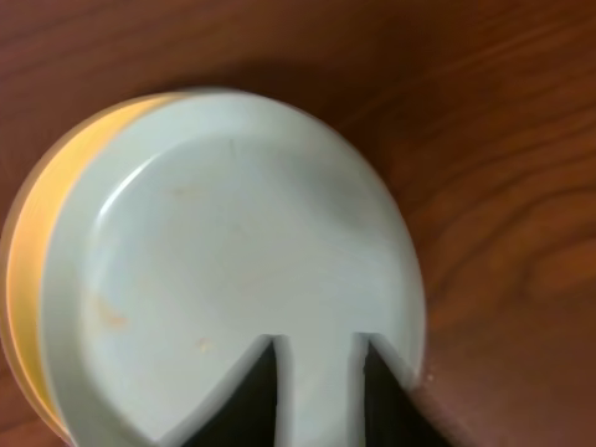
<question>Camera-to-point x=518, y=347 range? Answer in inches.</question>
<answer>Somewhere near 7.9 in.</answer>
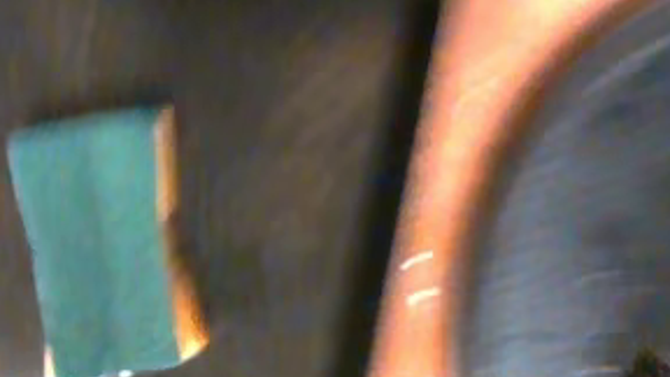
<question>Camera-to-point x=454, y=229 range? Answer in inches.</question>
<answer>Somewhere near 13.3 in.</answer>
